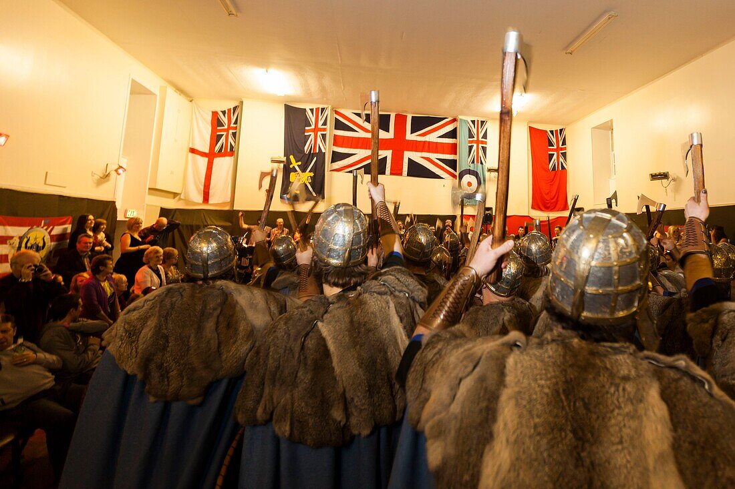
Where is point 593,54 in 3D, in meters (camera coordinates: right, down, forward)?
(5.32, -4.50, 8.59)

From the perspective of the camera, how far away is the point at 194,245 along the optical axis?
2451mm

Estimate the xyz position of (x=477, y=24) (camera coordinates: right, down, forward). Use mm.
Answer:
(2309, -4633, 7648)

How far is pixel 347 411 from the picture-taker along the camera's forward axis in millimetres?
1445

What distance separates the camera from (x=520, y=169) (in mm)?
12703

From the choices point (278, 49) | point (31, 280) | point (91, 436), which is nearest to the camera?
point (91, 436)

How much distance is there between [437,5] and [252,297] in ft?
23.8

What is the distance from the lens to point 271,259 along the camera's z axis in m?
4.11

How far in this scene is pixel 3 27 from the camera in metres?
5.91

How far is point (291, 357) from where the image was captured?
1.46 m

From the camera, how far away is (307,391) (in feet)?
4.64

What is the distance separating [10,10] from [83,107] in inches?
80.5

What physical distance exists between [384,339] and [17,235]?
25.3 feet

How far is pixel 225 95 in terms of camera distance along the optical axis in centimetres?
1153

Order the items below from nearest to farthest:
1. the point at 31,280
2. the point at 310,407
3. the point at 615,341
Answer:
the point at 615,341, the point at 310,407, the point at 31,280

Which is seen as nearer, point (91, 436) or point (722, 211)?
point (91, 436)

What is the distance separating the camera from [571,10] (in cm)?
702

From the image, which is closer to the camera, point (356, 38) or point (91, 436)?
point (91, 436)

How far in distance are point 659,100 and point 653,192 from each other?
2.41 meters

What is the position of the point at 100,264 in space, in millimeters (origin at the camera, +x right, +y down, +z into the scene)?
(-3477, 261, 4742)

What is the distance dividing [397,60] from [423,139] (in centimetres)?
349

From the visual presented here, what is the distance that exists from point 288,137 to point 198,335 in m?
10.5

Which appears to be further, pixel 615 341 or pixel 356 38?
pixel 356 38
